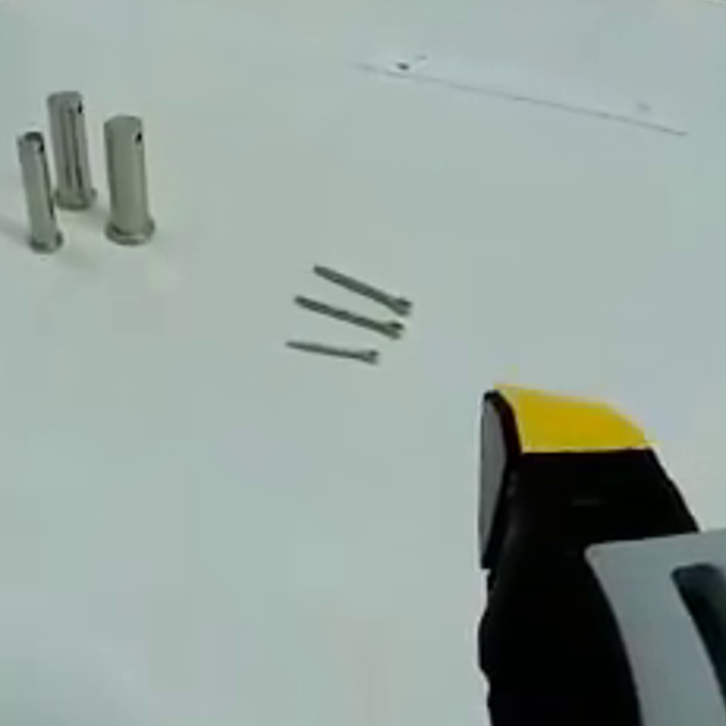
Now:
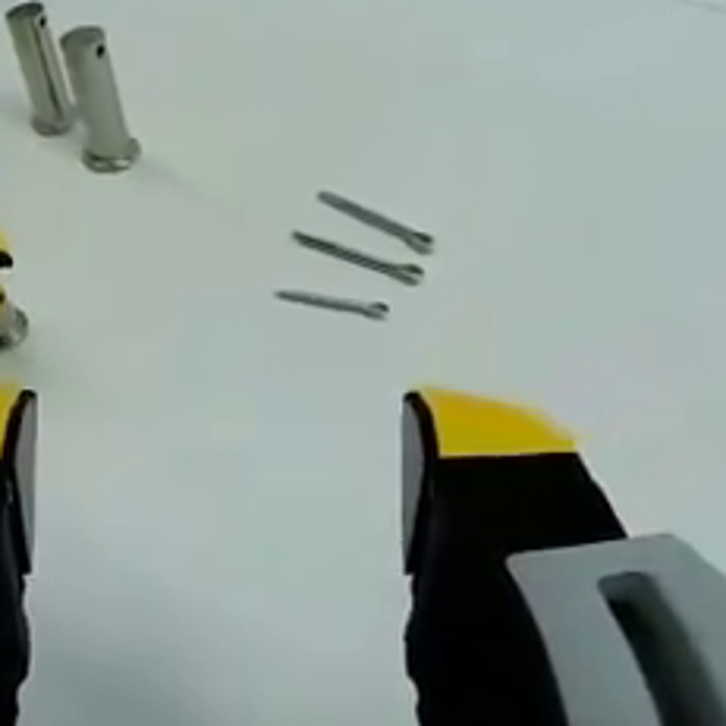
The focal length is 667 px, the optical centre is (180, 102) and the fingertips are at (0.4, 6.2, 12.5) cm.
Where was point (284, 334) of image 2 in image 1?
[292, 382]
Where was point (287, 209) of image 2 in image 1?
[288, 276]
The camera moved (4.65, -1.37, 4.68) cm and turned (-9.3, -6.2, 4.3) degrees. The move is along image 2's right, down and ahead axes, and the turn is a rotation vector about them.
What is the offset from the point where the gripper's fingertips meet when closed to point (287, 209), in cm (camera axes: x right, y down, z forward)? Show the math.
In image 1: (288, 276)
Lens distortion: small
Corrected for the turn = (288, 276) rotated by (9.3, 6.2, -4.3) degrees = (368, 156)
Disparity in x = 368 - 287 = 81 px
Pixels from centre = 368 - 180 = 188 px
Depth = (focal length · move right - pixels from centre · move ahead) / disparity = (667 · 4.65 - 188 · 4.68) / 81 = (3101.55 - 879.84) / 81 = 2221.71 / 81 = 27.4 cm
Right of the camera = (x - centre x) · depth / focal length = (287 - 180) · 27.4 / 667 = 4.4 cm
Down from the camera = (y - centre y) · depth / focal length = (209 - 102) · 27.4 / 667 = 4.4 cm
Offset = (right, down, depth) - fingertips = (4.4, 4.4, 27.4) - (0.4, 6.2, 12.5) = (4.0, -1.8, 14.9) cm
Would closing now pinch that exact spot? no
